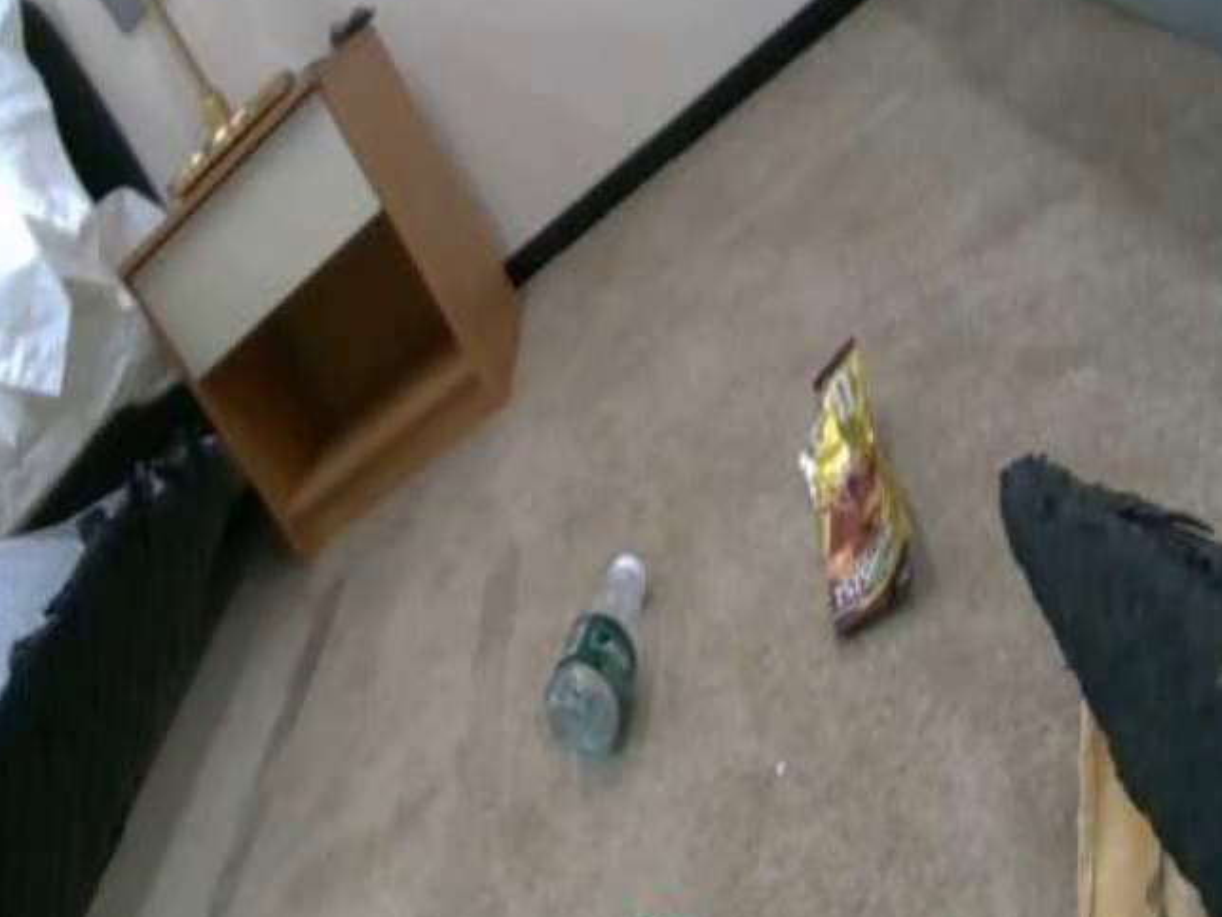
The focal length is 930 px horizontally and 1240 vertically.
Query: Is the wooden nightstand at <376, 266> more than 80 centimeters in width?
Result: no
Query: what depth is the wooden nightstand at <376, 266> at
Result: roughly 164.2 centimeters
